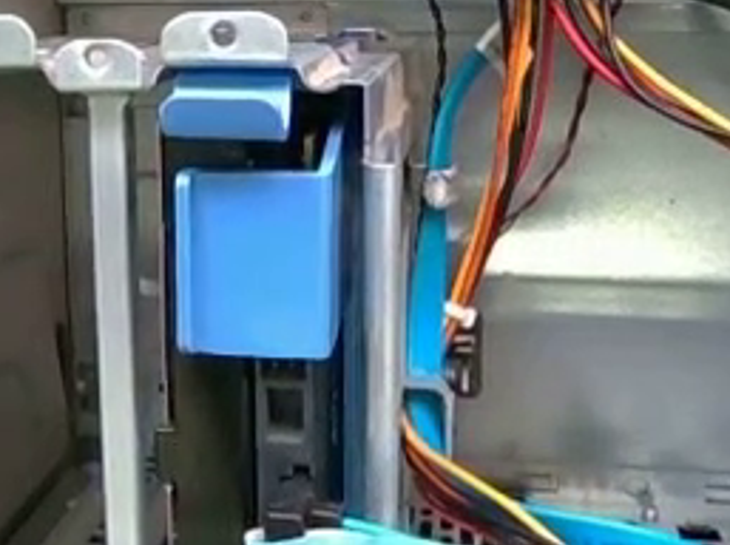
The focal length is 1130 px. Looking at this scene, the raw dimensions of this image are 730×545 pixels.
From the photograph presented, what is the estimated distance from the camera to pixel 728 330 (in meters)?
0.313

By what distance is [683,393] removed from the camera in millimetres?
318

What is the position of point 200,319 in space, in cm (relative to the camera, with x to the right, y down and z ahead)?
(-2.3, 0.6, 15.7)

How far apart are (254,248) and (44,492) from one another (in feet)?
0.527

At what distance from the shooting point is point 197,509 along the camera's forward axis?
0.169 metres

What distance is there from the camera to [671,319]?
1.029 ft

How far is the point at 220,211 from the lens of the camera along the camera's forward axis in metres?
0.153

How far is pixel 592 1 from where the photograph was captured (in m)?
0.222

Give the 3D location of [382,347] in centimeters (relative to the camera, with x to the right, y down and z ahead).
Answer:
(0.2, 1.1, 16.9)

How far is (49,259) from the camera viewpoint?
30.1 centimetres

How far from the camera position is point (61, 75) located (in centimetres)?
15.0

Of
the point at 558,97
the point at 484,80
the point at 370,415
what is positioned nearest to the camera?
the point at 370,415

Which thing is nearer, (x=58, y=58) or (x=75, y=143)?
(x=58, y=58)

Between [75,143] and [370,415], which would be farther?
[75,143]

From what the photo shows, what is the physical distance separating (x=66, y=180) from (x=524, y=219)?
128 mm

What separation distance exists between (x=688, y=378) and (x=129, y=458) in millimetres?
193

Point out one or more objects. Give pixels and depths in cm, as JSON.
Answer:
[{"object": "disk", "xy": [254, 239], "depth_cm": 15.4}]

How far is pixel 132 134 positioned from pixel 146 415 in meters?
0.043
